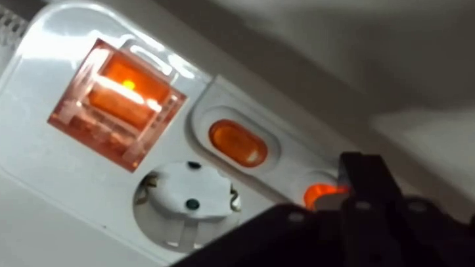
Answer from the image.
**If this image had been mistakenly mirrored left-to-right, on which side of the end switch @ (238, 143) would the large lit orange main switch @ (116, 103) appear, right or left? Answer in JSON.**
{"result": "right"}

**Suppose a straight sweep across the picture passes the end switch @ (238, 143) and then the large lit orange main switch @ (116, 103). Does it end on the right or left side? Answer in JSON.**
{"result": "left"}

